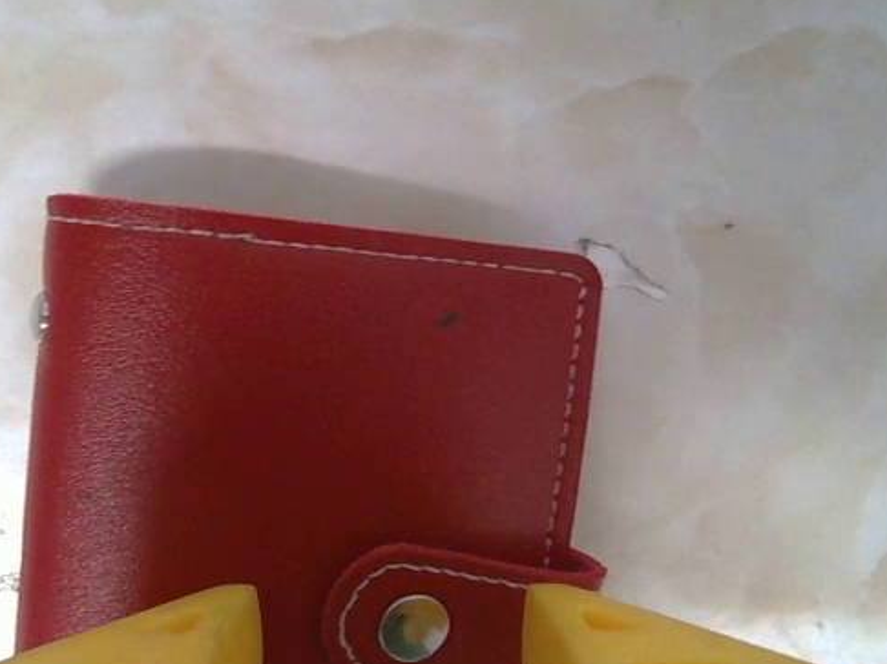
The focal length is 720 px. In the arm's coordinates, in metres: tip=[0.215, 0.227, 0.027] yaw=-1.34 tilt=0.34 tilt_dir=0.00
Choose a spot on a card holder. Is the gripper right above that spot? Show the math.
Card holder: at (298, 433)
Spot straight below the gripper: (393, 619)
Gap right in the picture ~ -0.012 m
Gap up in the picture ~ 0.024 m
Picture right, in the arm's axes = (cos(yaw), sin(yaw)) = (cos(-1.34), sin(-1.34)) = (0.229, -0.973)
Picture up, in the arm's axes = (-sin(yaw), cos(yaw)) = (0.973, 0.229)
Move = gap right * picture right + gap up * picture up = -0.012 * (0.229, -0.973) + 0.024 * (0.973, 0.229) = (0.021, 0.017) m
New position = tip + move = (0.215, 0.227) + (0.021, 0.017) = (0.236, 0.244) m
Distance to move = sqrt(0.021**2 + 0.017**2) = 0.027 m
Lined up (within 0.02 m)? 0.027 >= 0.02, so no
